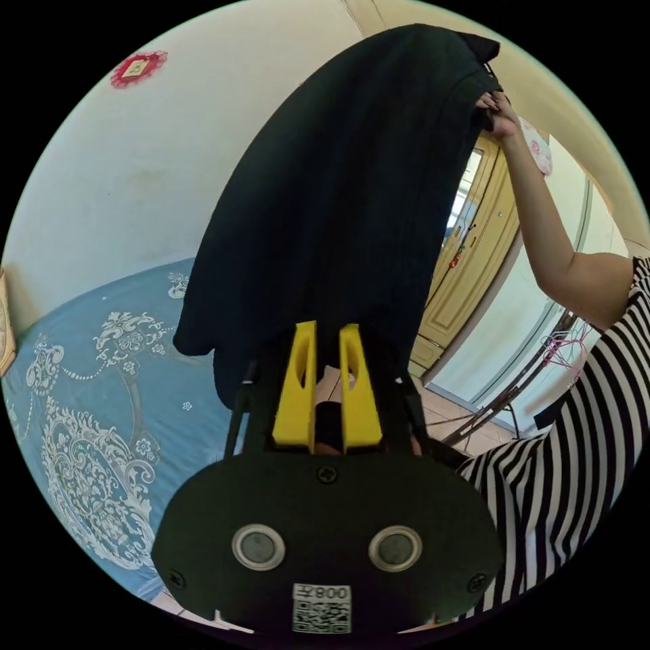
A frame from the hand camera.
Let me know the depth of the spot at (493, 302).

127.2 centimeters

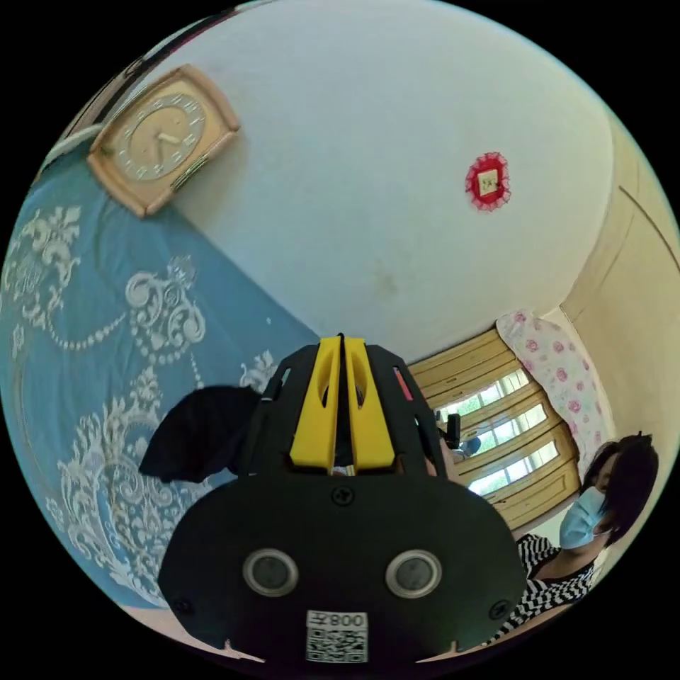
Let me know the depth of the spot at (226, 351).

58.9 centimeters

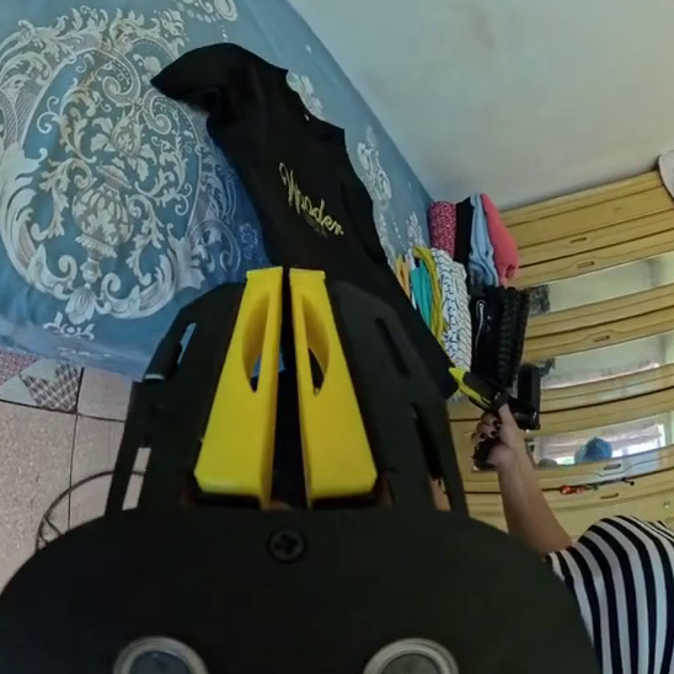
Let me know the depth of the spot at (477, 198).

167.6 centimeters

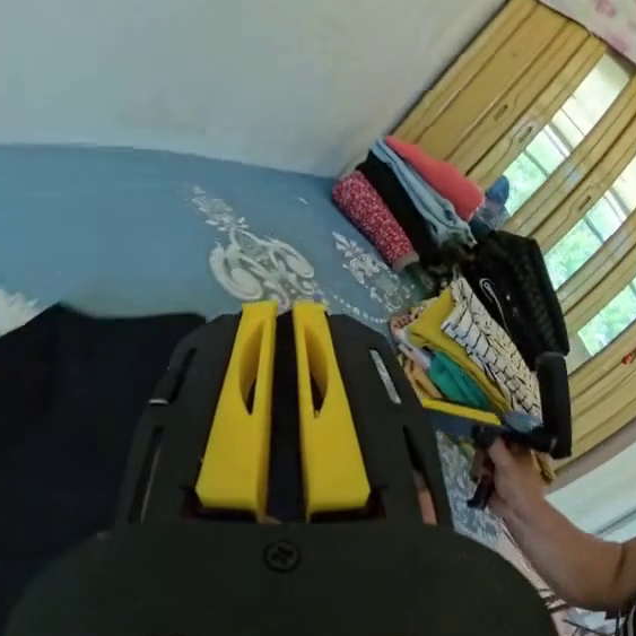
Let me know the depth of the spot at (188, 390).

8.1 centimeters

